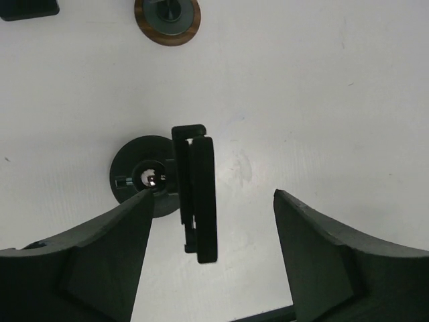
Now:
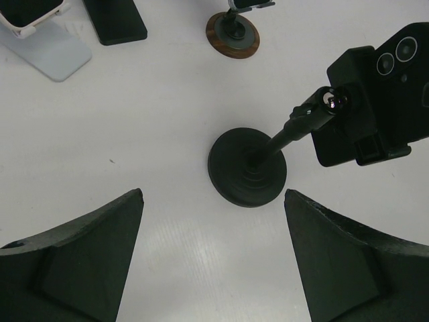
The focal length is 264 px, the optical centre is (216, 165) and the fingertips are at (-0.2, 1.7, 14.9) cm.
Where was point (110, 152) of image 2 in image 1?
[6, 151]
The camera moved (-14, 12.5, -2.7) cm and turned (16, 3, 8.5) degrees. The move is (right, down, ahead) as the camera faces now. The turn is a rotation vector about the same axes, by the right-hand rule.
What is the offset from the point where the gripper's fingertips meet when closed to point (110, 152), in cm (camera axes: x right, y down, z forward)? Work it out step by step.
In image 1: (6, 151)
Lens distortion: small
With the camera's turn undone = (6, 151) rotated by (-16, -3, -8.5) degrees = (-21, 262)
Disparity in x = -21 − 110 = -131 px
Pixels from centre = -21 − 216 = -237 px
Depth = (focal length × move right − pixels from centre × move ahead) / disparity = (264 × (-14) − (-237) × (-2.7)) / (-131) = (-3696 − 639.9) / (-131) = -4335.9 / (-131) = 33.1 cm
Right of the camera = (x − centre x) × depth / focal length = (110 − 216) × 33.1 / 264 = -13.3 cm
Down from the camera = (y − centre y) × depth / focal length = (152 − 165) × 33.1 / 264 = -1.6 cm
Offset = (right, down, depth) − fingertips = (-13.3, -1.6, 33.1) − (-0.2, 1.7, 14.9) = (-13.1, -3.3, 18.2) cm
Is that point where the fingertips would close? no
